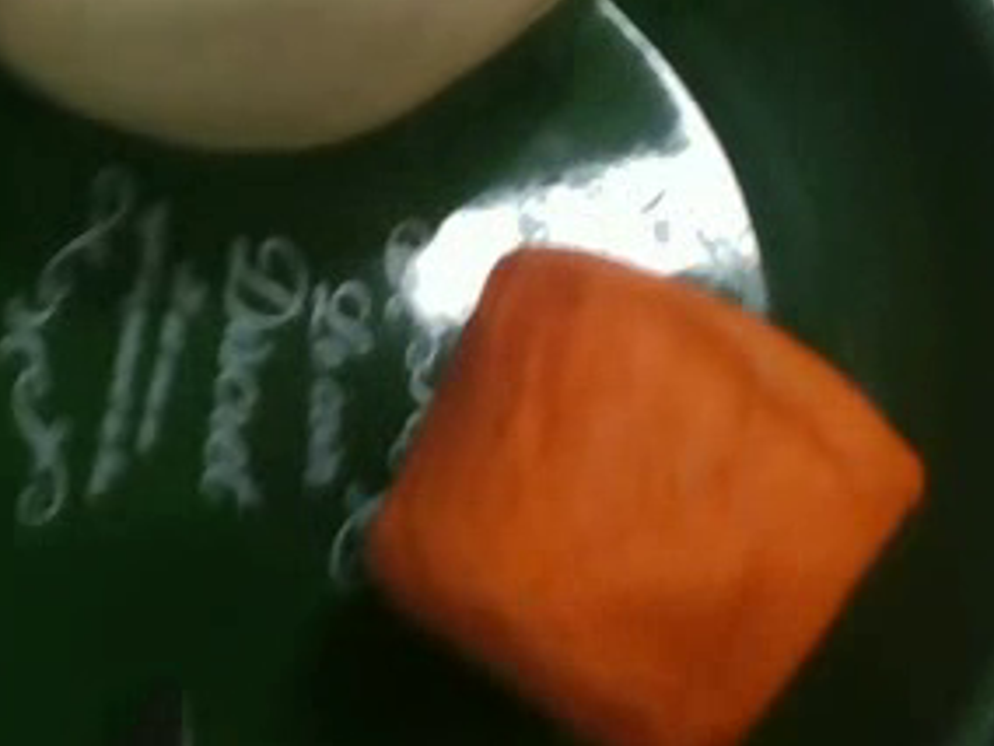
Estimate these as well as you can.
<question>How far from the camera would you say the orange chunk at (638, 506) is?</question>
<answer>24.5 centimeters</answer>
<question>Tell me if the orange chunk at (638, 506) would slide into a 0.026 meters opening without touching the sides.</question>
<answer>no</answer>
